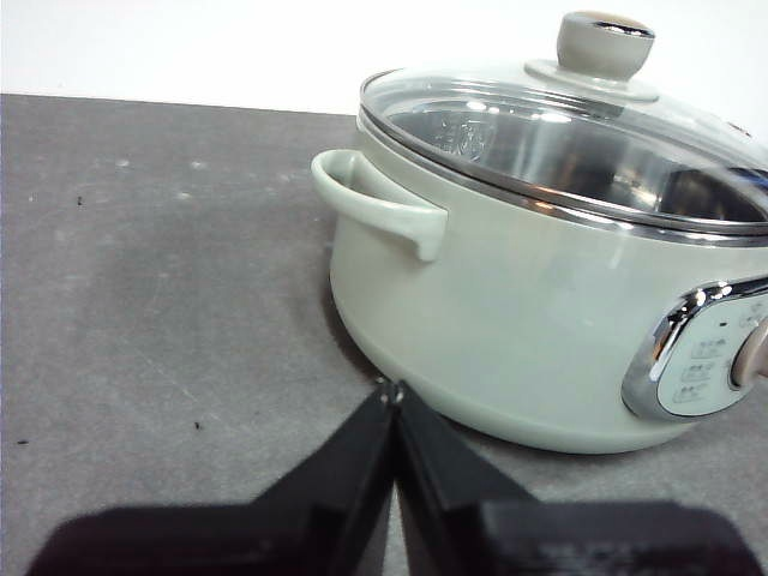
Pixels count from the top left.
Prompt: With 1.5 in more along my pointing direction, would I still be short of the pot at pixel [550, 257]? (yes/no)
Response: Yes

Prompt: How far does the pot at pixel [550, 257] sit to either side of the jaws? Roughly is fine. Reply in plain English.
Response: The arm's lateral step to align the jaws with the pot at pixel [550, 257] is 0.06 m right.

